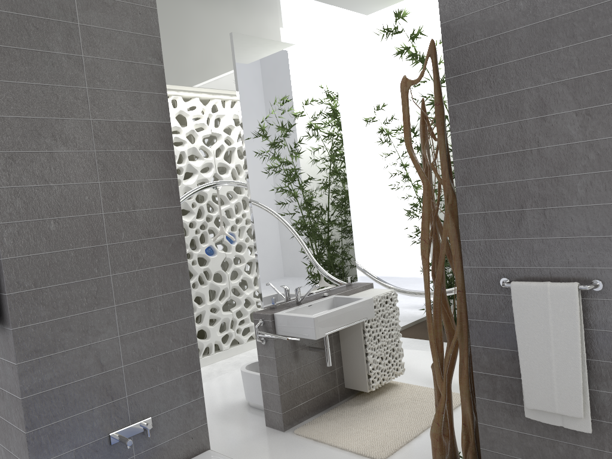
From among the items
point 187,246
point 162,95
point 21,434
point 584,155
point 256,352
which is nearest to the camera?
point 21,434

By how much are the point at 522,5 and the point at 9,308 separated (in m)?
2.44

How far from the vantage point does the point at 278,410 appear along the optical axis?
12.4 ft

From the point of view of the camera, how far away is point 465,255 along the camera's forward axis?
264 cm

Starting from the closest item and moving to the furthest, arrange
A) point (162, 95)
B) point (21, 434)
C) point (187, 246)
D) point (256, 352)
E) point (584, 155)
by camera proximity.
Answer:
1. point (21, 434)
2. point (584, 155)
3. point (162, 95)
4. point (187, 246)
5. point (256, 352)

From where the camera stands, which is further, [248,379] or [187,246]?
[187,246]

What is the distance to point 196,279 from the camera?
6.08 m

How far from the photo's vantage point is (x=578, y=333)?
2.23m

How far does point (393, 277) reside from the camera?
11.1 m

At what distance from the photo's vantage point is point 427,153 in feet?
9.87

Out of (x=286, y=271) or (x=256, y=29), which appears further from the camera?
(x=256, y=29)

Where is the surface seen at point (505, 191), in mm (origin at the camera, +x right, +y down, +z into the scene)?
(927, -176, 2458)

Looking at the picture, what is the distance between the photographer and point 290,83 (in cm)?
412

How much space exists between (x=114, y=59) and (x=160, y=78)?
0.23 meters

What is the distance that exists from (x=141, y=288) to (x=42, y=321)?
0.43 m

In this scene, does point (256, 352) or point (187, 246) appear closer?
point (187, 246)

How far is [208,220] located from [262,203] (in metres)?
2.61

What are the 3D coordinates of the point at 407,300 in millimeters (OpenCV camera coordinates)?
(1637, 1145, 8567)

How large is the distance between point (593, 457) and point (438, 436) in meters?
0.80

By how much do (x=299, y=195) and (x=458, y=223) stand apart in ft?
5.31

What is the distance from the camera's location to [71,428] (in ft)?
6.99

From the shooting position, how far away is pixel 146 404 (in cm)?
237

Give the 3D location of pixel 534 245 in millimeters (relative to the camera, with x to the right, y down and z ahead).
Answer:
(1033, 72, 2395)
